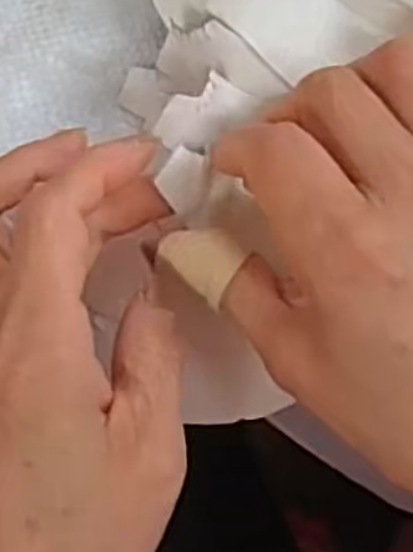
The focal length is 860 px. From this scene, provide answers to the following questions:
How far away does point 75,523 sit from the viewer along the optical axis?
0.218 metres

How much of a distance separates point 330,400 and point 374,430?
0.045 feet

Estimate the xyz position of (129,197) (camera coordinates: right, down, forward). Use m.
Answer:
(-0.023, -0.023, 0.247)

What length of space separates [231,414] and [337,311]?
0.279 ft

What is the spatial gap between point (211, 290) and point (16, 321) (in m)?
0.066

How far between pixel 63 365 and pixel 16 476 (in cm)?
2.8

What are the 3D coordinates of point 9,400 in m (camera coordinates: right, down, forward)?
(-0.047, 0.029, 0.207)

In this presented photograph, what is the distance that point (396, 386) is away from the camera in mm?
217

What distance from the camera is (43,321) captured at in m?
0.209

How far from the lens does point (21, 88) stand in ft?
0.936

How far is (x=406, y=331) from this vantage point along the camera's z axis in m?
0.213

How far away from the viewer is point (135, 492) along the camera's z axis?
222 millimetres

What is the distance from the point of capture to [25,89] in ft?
0.936

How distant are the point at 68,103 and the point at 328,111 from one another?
0.330 ft

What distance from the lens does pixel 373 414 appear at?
223 mm

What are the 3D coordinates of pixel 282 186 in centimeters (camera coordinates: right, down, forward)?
(1.9, -2.3, 21.7)

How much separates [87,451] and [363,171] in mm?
98

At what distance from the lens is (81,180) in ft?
0.714
